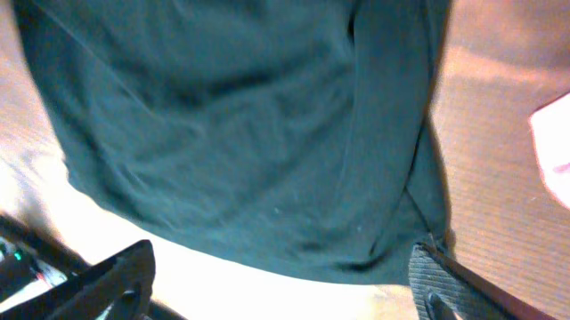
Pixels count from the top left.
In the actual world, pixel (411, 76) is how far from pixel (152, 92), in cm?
It's about 20.7 centimeters.
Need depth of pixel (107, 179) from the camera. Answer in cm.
Close to 33.4 centimeters.
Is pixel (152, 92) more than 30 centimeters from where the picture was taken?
No.
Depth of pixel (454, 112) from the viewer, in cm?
It's roughly 16.7 centimeters from the lens.
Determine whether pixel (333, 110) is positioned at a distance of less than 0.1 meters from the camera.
No.
